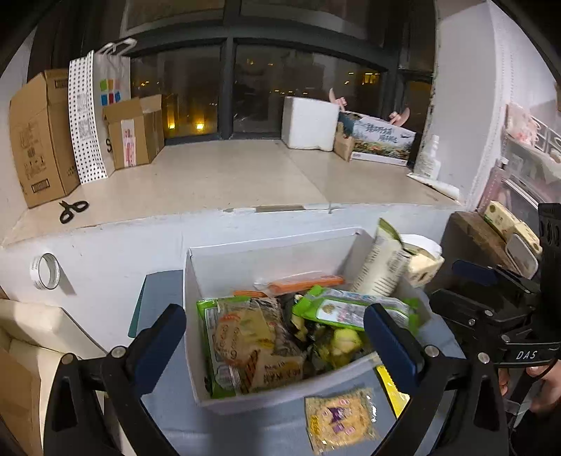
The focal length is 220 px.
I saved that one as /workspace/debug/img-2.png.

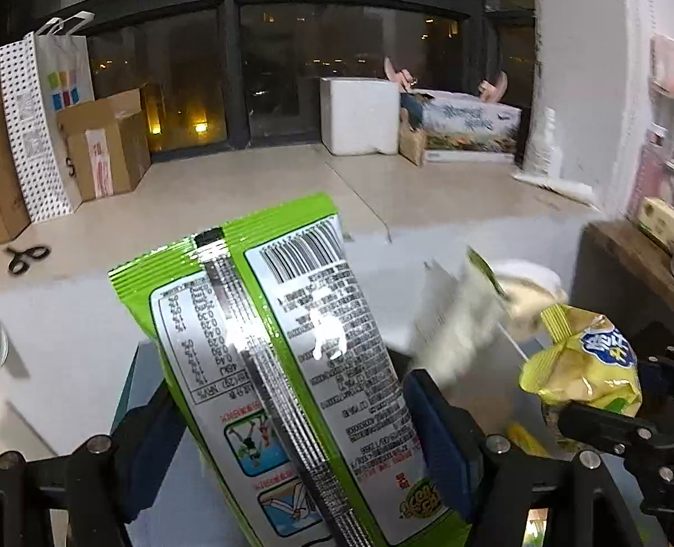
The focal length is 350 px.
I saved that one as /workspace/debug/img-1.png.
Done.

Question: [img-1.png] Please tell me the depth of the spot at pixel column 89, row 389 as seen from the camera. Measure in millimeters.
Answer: 467 mm

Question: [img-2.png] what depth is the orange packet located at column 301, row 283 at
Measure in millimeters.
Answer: 326 mm

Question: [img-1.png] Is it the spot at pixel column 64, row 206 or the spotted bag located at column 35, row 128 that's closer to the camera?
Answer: the spotted bag located at column 35, row 128

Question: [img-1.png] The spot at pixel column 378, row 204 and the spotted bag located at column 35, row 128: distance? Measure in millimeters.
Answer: 655 mm

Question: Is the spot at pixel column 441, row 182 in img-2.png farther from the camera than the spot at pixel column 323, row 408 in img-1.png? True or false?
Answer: true

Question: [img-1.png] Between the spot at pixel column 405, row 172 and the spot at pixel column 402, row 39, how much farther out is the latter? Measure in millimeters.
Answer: 136 mm

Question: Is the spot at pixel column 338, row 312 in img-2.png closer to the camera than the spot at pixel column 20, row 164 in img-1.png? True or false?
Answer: true

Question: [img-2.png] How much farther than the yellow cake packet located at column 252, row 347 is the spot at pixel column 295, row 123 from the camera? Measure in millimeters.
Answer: 394 mm

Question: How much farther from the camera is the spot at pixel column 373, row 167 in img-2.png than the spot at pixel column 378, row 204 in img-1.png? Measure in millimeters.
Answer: 86 mm

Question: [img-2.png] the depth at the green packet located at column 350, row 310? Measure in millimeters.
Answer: 232 mm

